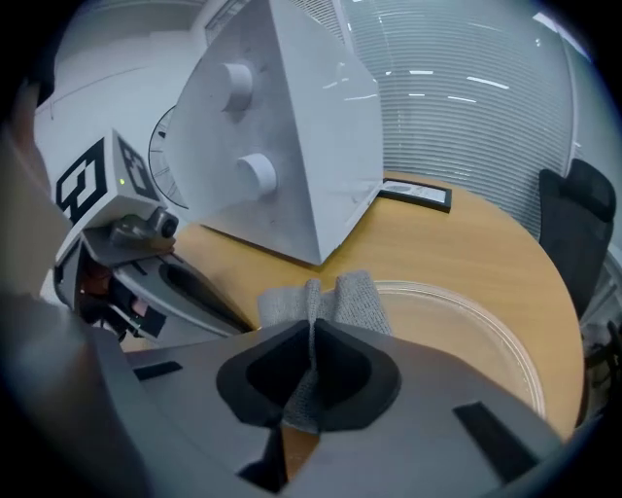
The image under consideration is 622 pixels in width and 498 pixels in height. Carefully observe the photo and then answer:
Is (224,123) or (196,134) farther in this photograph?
(196,134)

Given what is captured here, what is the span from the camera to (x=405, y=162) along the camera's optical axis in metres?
0.556

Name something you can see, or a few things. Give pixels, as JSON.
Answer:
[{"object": "grey cloth", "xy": [335, 299]}]

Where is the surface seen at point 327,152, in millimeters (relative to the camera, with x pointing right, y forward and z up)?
(12, 106, 79)

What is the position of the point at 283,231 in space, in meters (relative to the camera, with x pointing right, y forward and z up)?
(-0.030, 0.149, 0.018)

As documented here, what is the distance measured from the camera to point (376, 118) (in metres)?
0.200

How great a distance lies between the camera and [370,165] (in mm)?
210

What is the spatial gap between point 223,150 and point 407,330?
0.770ft

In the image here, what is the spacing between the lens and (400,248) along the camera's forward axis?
0.579ft

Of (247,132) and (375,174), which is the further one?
(375,174)

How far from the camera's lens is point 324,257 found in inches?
5.74

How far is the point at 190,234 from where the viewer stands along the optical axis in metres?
0.356

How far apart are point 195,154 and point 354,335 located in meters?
0.279

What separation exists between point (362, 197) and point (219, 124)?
0.197 meters

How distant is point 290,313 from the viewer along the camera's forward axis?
0.116 meters

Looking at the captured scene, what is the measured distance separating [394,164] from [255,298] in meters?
0.780

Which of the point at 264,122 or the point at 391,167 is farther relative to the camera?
the point at 391,167

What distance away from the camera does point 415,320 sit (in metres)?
0.096
